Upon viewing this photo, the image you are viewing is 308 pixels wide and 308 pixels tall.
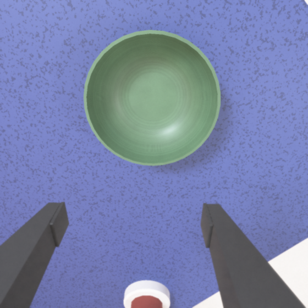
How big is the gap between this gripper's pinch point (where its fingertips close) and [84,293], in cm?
44.4

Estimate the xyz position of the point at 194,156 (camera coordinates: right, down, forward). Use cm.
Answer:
(5.6, 0.3, 32.7)

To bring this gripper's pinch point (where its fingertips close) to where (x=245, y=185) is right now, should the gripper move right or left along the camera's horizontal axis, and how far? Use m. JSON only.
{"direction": "right", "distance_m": 0.146}

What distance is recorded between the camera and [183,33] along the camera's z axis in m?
0.26

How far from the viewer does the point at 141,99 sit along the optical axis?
287mm

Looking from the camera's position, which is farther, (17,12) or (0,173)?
(0,173)

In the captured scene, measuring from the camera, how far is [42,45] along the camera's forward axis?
0.26 metres

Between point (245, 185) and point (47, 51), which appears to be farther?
point (245, 185)

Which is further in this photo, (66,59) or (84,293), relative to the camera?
(84,293)

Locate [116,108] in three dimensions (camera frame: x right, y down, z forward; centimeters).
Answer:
(-4.6, -5.5, 28.7)

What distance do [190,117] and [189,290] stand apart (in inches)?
14.16

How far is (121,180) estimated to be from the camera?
1.136 feet

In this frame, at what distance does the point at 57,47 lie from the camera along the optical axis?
0.27 meters

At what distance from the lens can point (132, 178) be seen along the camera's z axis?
1.130ft

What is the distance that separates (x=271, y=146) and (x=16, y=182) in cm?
36.9

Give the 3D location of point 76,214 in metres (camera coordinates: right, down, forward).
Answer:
(-0.124, 0.096, 0.377)

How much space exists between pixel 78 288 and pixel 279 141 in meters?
0.45

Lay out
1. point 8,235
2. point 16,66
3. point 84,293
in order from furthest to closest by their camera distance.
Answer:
point 84,293 > point 8,235 > point 16,66

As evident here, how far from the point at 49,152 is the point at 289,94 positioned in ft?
1.05

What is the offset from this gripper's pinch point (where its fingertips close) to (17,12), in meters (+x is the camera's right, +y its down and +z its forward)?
(-0.134, -0.182, 0.124)

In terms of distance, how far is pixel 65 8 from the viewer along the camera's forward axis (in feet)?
0.81

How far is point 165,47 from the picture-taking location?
0.805 feet

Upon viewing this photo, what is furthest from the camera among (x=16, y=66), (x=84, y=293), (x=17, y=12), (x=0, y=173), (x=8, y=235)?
(x=84, y=293)

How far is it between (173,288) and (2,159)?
1.245 feet

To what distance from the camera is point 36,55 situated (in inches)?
10.60

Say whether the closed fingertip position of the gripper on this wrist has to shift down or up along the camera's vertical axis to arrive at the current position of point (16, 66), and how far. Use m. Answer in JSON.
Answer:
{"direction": "up", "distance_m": 0.134}

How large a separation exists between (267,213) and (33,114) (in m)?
0.37
